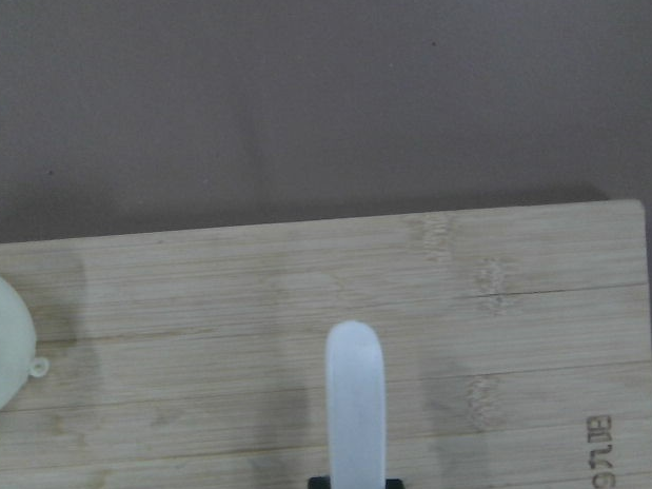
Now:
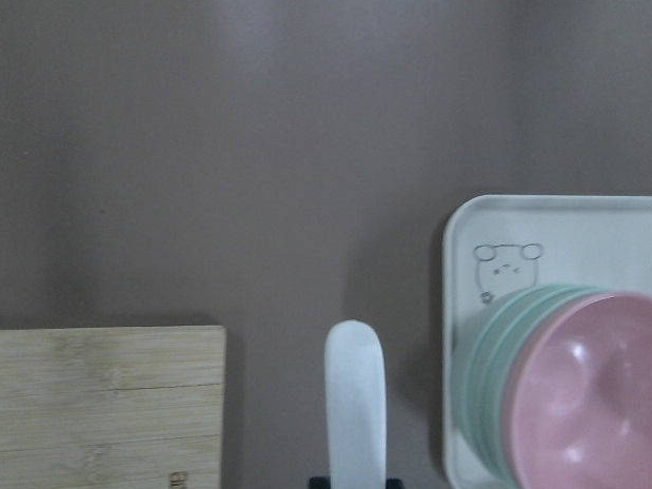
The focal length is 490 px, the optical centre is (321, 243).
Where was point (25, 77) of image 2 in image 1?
out of view
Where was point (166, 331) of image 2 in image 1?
[560, 206]
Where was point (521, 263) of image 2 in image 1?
out of view
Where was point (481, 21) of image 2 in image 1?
out of view
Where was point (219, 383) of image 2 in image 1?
[643, 282]
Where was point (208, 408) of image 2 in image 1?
[631, 320]
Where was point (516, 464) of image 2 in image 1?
out of view
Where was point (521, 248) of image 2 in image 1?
out of view
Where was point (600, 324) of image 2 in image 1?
out of view
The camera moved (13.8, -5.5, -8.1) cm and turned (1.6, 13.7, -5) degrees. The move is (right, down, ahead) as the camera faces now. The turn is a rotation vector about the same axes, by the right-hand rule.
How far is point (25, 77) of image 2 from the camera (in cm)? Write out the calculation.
Match in image 1: out of view, so can't triangulate
Depth ≈ 28.7 cm
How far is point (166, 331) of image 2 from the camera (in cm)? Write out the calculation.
Match in image 1: (560, 206)
Lens distortion: small
With the camera's turn undone = (560, 206) rotated by (-1.6, -13.7, 5) degrees = (429, 237)
Disparity in x = 429 - 166 = 263 px
Pixels from centre = 429 - 321 = 108 px
Depth = (focal length × move right - pixels from centre × move ahead) / disparity = (490 × 13.8 - 108 × (-8.1)) / 263 = (6762 - (-874.8)) / 263 = 7636.8 / 263 = 29.0 cm
